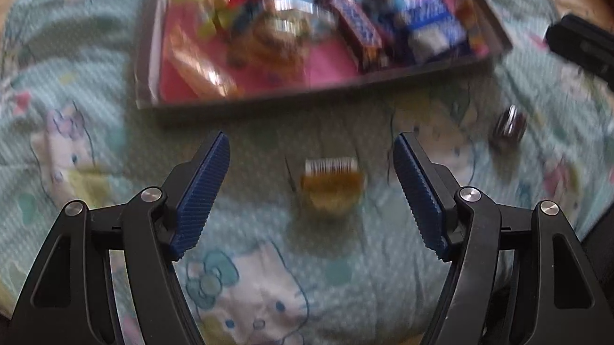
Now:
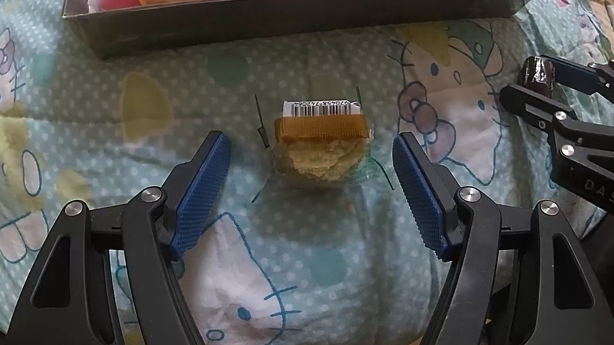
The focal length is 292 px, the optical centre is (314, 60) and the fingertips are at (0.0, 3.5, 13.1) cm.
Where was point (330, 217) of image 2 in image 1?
[339, 238]
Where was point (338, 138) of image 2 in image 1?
[343, 182]
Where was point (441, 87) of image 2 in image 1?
[422, 142]
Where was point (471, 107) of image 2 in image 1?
[448, 155]
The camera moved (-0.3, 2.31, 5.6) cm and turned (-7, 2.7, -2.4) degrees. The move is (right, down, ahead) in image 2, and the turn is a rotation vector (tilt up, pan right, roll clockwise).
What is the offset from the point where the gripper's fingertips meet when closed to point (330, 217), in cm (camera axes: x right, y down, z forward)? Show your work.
Same point in image 1: (339, 238)
Lens distortion: too large to triangulate
Estimated depth ≈ 11.2 cm
Right of the camera ≈ 0.7 cm
Down from the camera ≈ 6.7 cm
Offset = (right, down, depth) - fingertips = (0.7, 6.7, 11.2) - (0.0, 3.5, 13.1) = (0.7, 3.2, -1.9) cm
Between the fingers? no
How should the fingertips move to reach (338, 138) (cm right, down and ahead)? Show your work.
Same point in image 1: (343, 182)
Lens distortion: too large to triangulate
Estimated depth ≈ 10.8 cm
Right of the camera = (x - centre x) * depth / focal length = (338 - 314) * 10.8 / 292 = 0.9 cm
Down from the camera = (y - centre y) * depth / focal length = (138 - 60) * 10.8 / 292 = 2.9 cm
Offset = (right, down, depth) - fingertips = (0.9, 2.9, 10.8) - (0.0, 3.5, 13.1) = (0.9, -0.6, -2.3) cm
Between the fingers? maybe
